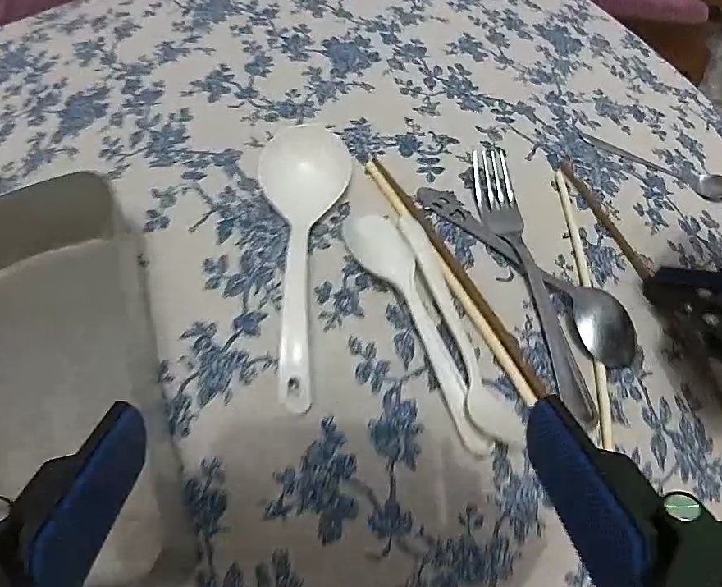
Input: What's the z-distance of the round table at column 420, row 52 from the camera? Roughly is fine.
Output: 0.41 meters
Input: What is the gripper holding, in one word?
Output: Nothing
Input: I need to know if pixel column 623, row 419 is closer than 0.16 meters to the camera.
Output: No
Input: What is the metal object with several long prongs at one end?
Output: It is a fork.
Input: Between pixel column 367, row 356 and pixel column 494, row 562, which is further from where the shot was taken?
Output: Pixel column 367, row 356
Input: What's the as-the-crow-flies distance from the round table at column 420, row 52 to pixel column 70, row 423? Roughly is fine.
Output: 0.39 meters
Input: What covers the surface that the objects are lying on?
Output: It is covered by a pale tablecloth with a blue floral pattern.
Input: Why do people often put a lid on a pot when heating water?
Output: A lid keeps heat in, so the water boils sooner.
